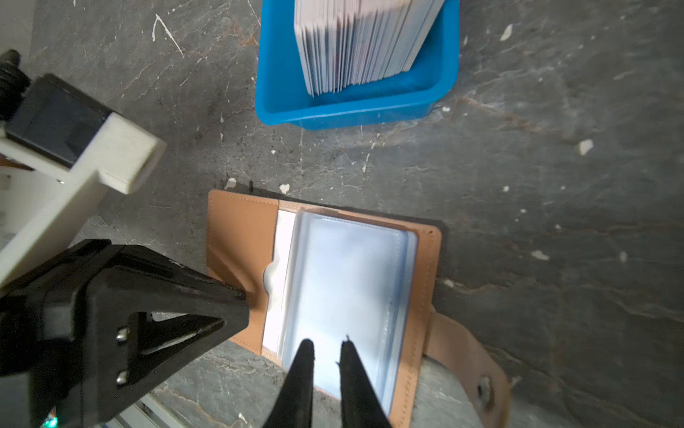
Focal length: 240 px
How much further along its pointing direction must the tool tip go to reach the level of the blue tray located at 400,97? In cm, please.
5 cm

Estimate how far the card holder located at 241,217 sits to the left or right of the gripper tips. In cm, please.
7 cm left

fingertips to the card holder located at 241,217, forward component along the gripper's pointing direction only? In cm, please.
9 cm

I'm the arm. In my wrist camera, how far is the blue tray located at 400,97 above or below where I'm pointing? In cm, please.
8 cm up

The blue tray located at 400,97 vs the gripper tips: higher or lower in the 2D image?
higher

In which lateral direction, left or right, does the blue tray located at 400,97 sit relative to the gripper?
right

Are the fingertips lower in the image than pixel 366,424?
no

